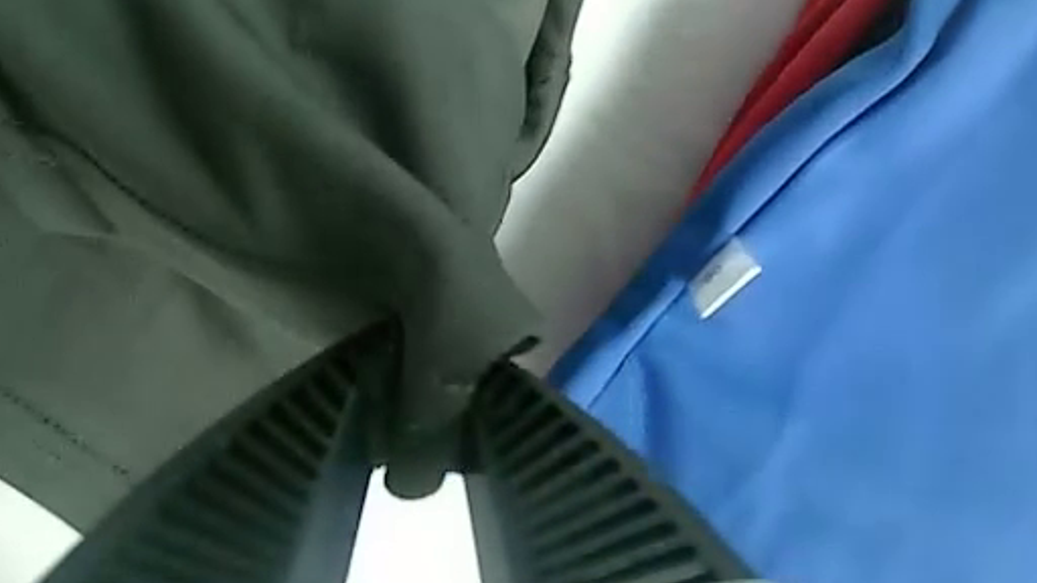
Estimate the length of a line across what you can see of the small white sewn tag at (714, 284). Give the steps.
Physical size ≈ 1.3 cm
Edge pixels: (693, 303), (747, 255)
Apparent size = √((747 − 693)² + (303 − 255)²) = 72 px
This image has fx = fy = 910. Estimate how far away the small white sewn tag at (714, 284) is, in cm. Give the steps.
Depth = focal length × physical size ÷ apparent size = 910 × 1.3 ÷ 72 = 16.4 cm
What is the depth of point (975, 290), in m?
0.186
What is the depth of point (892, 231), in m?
0.181
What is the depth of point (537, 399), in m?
0.119
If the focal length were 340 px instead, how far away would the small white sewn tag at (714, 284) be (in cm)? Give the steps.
Depth = focal length × physical size ÷ apparent size = 340 × 1.3 ÷ 72 = 6.1 cm
